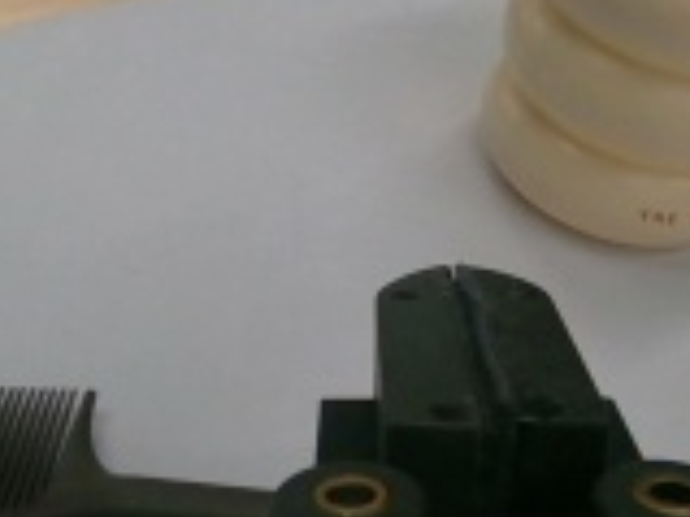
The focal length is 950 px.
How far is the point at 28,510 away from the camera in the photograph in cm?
21.3

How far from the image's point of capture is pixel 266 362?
10.40 inches

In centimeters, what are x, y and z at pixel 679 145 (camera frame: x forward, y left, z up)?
(28.0, -9.9, 3.3)

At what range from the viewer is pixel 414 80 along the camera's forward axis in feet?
1.215

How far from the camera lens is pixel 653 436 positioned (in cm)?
26.1

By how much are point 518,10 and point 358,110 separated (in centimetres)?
7.6

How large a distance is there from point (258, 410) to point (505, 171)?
125mm

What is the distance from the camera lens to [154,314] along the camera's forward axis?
273 millimetres

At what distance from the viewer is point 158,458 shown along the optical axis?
0.239m

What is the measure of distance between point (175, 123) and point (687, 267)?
182mm

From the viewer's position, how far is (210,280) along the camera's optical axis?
28.4 centimetres

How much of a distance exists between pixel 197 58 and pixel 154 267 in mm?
111

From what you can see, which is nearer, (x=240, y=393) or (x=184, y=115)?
(x=240, y=393)

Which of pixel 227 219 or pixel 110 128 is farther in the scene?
pixel 110 128

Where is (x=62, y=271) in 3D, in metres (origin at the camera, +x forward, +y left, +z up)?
(0.281, 0.083, -0.004)

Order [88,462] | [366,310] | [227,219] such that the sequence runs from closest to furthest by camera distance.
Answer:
[88,462] < [366,310] < [227,219]

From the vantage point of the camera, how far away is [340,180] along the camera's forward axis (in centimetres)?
32.3

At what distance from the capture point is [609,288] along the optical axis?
0.301 metres

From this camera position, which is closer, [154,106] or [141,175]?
[141,175]

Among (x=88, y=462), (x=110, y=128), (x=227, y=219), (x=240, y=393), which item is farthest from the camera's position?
(x=110, y=128)

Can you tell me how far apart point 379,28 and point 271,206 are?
12.0cm

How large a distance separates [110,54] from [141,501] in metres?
0.203

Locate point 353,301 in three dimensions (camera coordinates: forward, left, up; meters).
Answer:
(0.285, -0.003, -0.014)
